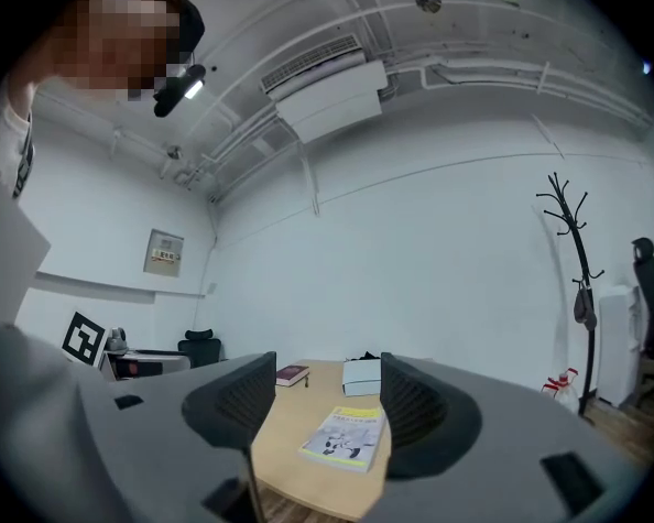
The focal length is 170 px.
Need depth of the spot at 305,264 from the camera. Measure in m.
1.41 m
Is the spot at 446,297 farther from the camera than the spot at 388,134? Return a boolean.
false
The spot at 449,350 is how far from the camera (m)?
0.82 m
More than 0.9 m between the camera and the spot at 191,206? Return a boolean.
true
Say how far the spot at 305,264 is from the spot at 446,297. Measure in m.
1.09 m
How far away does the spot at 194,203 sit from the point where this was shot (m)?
1.96 m
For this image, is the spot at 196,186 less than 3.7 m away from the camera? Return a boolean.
true
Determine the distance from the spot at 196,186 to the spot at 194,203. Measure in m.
0.24 m
